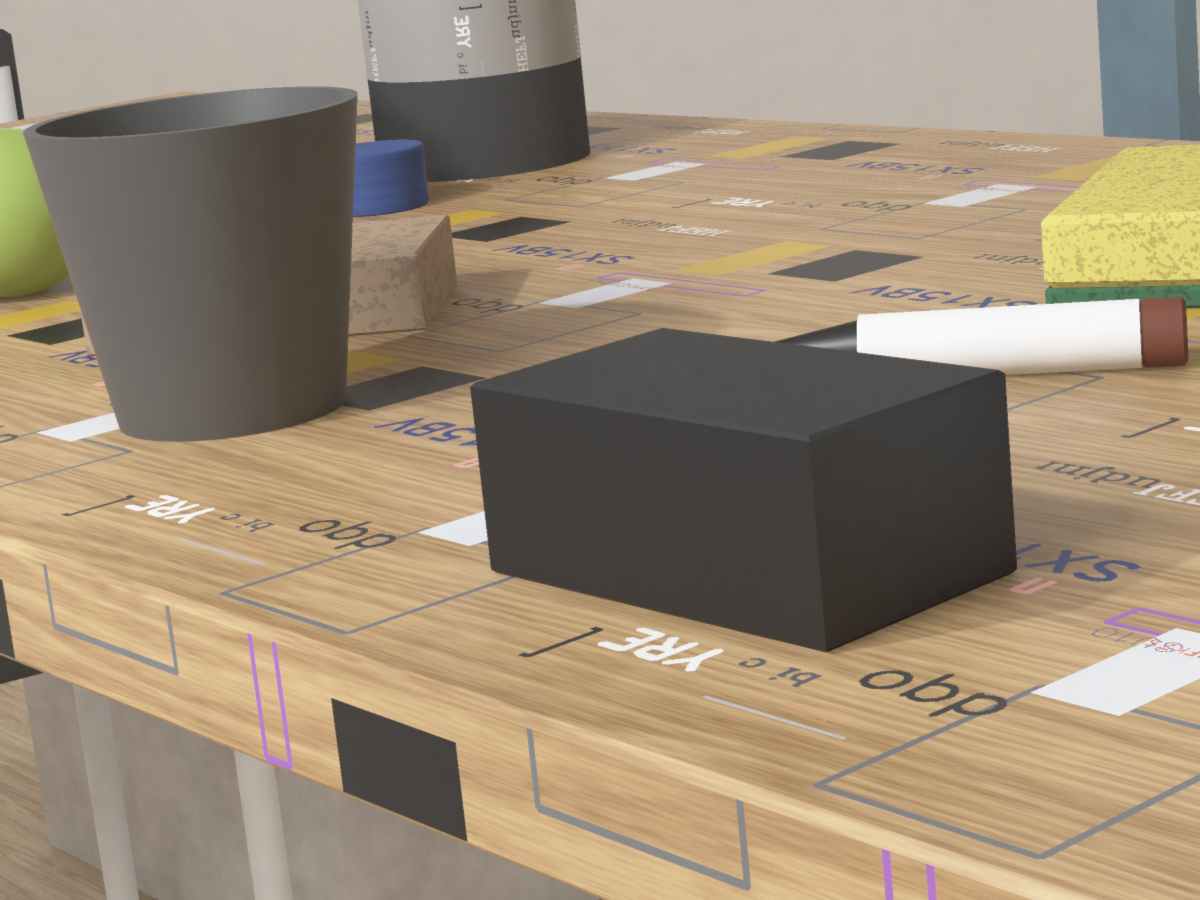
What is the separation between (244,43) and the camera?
11.582 feet

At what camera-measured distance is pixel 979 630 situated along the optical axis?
1.469ft

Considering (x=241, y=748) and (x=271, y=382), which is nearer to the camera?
(x=241, y=748)

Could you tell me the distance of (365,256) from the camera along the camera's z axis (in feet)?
2.442

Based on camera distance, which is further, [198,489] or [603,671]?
[198,489]

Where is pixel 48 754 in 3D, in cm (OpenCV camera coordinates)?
(-55.5, 30.6, 260.5)

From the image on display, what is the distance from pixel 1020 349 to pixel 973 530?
0.518 ft

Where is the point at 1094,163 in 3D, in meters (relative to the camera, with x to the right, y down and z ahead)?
(0.175, -0.101, 0.917)

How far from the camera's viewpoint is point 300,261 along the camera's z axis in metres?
0.635

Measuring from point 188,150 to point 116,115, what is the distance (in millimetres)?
76

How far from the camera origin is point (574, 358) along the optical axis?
1.676ft

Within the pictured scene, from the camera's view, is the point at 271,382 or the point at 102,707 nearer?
the point at 271,382

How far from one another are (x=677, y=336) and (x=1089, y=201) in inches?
8.53

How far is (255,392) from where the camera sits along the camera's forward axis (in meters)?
0.639

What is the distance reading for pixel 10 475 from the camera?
2.056 ft

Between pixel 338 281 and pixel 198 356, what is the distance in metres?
0.041

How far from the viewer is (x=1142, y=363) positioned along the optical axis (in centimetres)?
61.6
